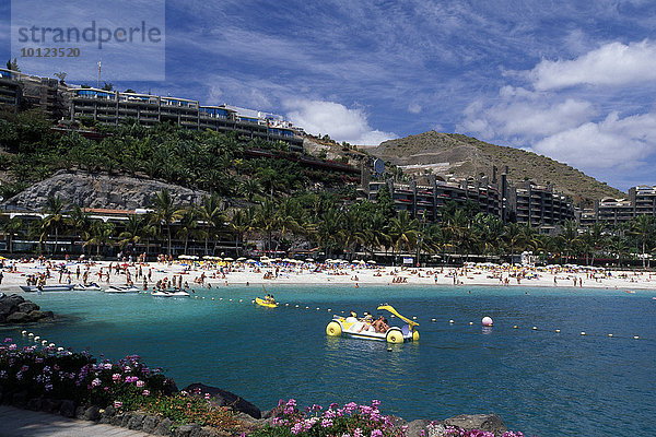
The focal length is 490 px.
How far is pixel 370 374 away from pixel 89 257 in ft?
192

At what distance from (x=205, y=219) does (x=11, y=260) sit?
90.3ft

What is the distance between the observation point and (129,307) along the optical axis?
37.1 m

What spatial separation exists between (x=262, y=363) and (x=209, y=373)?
9.22ft

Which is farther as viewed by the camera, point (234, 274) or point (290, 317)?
point (234, 274)

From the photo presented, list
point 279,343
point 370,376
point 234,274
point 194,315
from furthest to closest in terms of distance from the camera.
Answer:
point 234,274, point 194,315, point 279,343, point 370,376

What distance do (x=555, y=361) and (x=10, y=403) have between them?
23187 mm

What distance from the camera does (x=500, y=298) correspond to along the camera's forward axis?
5406 centimetres

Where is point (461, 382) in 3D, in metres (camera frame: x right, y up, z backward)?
(5.53, -6.80, -20.16)

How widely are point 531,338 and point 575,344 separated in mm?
2559

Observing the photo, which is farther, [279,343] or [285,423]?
[279,343]

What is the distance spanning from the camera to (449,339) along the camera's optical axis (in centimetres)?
2953

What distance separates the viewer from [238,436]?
370 inches

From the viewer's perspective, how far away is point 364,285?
63.5m

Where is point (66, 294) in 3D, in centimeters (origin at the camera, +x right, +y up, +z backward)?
(-2316, -672, -4316)

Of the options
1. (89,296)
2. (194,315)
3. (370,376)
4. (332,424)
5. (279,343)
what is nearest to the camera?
(332,424)

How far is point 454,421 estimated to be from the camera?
10383mm

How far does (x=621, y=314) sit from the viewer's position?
4384 cm

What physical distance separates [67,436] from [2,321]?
22.6m

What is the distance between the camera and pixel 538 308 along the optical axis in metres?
45.8

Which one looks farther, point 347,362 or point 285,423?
point 347,362

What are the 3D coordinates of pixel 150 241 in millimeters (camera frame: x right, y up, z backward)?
(-28179, -3728, -77375)

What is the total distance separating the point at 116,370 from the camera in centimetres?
1223
